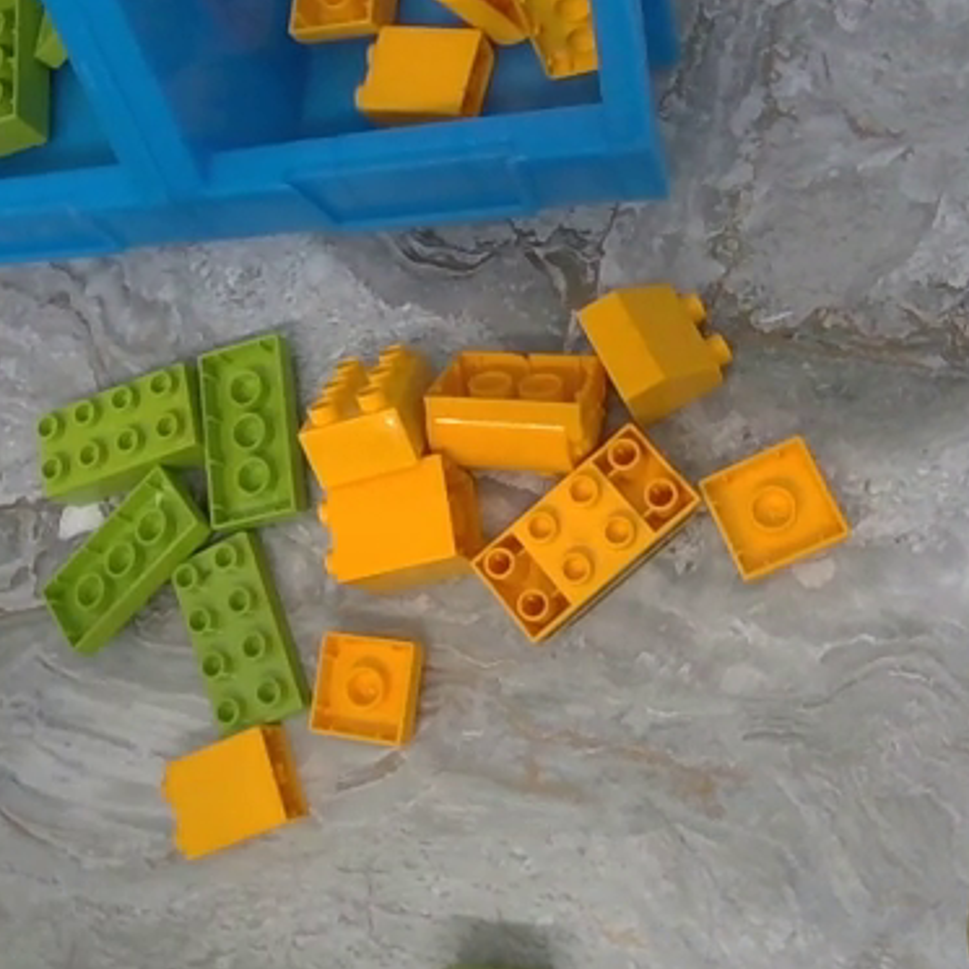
Does the long green lego at 107,440 lie within 20 cm of the gripper's fingertips in a direct line?
=> No.
State whether the gripper appears to the left or right of the orange lego at 627,500 in the photo.
=> left
